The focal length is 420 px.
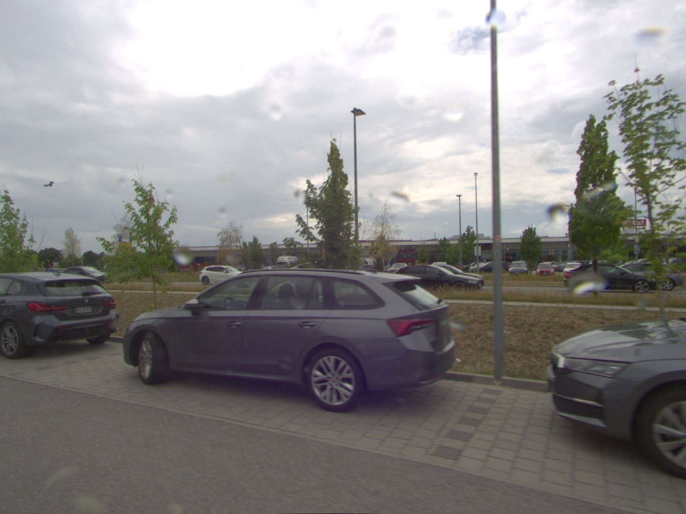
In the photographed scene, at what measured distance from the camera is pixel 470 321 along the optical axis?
42.7 ft

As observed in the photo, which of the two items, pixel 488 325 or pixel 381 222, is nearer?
pixel 488 325

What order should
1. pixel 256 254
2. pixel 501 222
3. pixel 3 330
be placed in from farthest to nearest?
1. pixel 256 254
2. pixel 3 330
3. pixel 501 222

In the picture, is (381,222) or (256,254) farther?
(256,254)

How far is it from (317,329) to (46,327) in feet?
17.5

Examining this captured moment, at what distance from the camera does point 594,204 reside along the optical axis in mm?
16690

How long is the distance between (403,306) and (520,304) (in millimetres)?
11984

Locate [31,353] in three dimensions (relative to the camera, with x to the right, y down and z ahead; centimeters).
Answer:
(-557, 166, 731)

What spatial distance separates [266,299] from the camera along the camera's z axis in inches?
196

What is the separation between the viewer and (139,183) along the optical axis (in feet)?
46.4

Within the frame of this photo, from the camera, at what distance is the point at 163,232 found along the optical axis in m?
14.9

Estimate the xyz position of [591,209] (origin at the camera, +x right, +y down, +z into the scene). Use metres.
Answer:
(9.81, -1.81, 17.05)

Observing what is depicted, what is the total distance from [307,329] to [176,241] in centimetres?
1197

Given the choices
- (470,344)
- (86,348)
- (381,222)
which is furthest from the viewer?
(381,222)

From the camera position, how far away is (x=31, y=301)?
702cm

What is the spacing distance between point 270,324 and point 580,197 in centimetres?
1578

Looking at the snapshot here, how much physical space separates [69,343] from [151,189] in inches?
277

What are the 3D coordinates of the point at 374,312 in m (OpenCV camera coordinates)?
(0.32, 0.55, 4.35)

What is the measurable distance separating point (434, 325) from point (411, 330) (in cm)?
38

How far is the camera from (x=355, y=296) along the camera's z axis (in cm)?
508

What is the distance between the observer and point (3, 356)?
7104mm

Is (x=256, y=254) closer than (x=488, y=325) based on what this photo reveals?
No

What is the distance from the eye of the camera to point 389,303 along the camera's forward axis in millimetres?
4338
